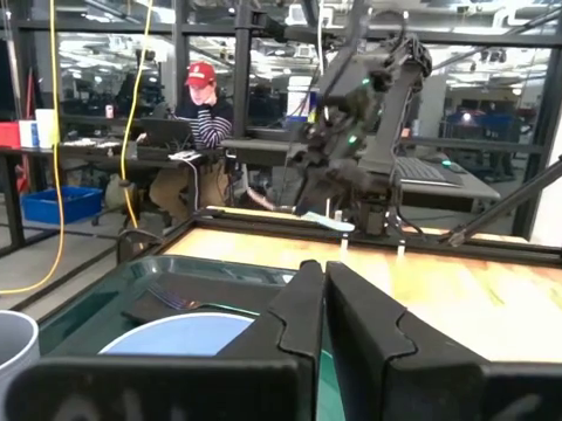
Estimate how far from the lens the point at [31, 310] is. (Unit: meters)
Looks like 1.90 meters.
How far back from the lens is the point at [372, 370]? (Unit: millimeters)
About 63 millimeters.
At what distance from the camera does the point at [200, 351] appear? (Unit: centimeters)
That's 31 centimeters.
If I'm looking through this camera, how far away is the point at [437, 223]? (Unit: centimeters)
Depth: 90 centimeters.
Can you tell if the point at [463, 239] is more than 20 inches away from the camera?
yes
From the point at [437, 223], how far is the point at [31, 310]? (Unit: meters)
My estimate is 1.98 meters.
